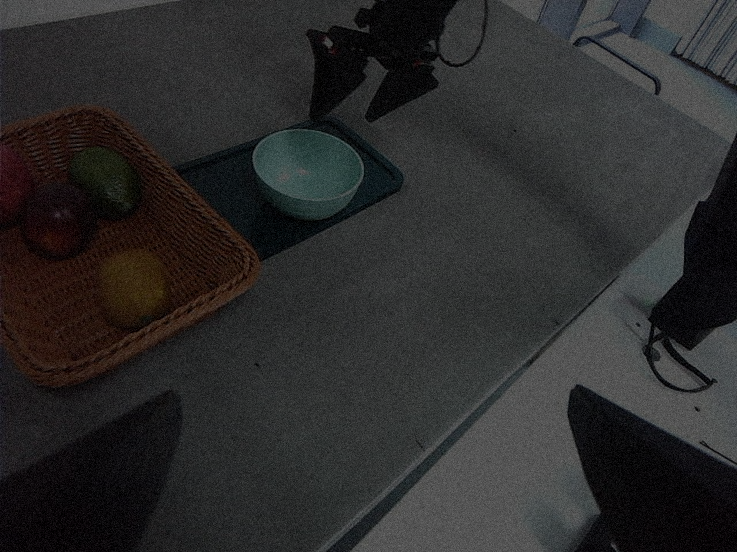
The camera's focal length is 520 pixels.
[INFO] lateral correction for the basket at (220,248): left
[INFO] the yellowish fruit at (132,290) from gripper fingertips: 363 mm
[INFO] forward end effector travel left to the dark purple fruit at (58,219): 334 mm
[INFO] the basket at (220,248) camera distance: 477 mm
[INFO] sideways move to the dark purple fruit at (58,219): left: 274 mm
